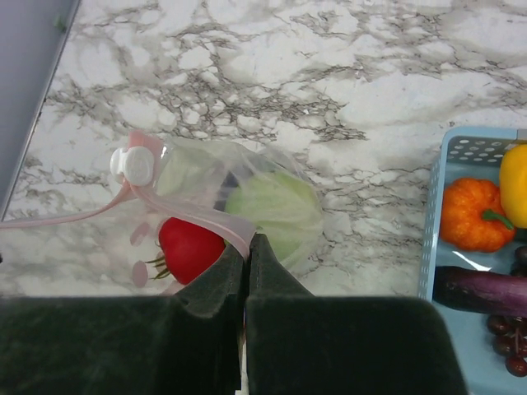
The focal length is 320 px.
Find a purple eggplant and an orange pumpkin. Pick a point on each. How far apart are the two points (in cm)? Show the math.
Purple eggplant: pixel (465, 290), depth ≈ 32.3 cm
Orange pumpkin: pixel (474, 224), depth ≈ 32.9 cm
Difference in the image plane ≈ 6.7 cm
Depth difference = 32.9 - 32.3 = 0.6 cm
Straight-line distance = sqrt(difference in the image plane^2 + depth difference^2) = sqrt(6.7^2 + 0.6^2) = 6.7 cm
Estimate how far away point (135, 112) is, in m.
0.517
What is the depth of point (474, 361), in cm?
35.6
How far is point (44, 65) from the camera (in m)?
0.606
